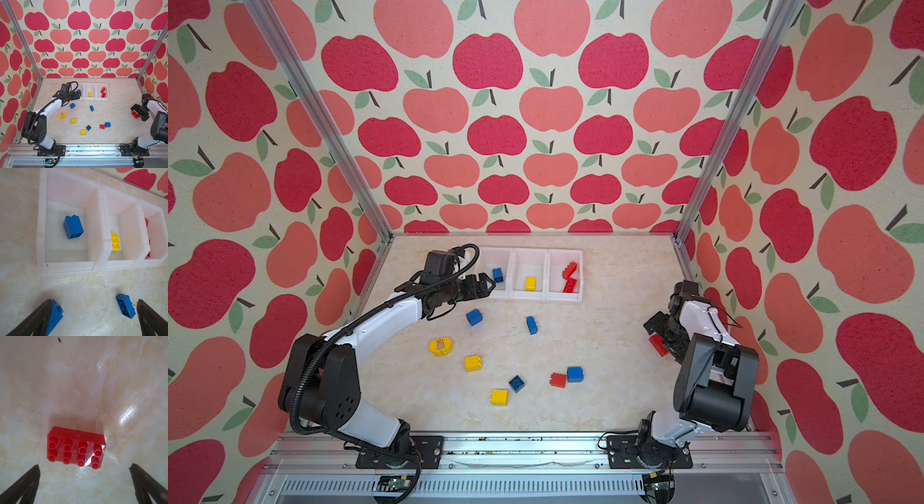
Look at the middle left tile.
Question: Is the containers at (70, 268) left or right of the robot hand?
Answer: left

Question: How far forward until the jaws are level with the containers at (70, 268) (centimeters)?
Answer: 9.0

